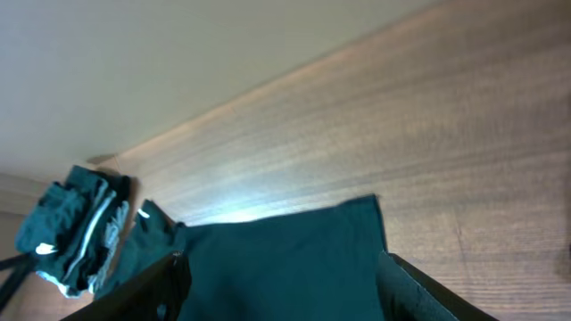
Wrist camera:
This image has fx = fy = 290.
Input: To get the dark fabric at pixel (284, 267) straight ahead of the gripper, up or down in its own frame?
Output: down
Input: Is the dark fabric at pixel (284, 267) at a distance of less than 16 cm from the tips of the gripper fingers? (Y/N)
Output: N
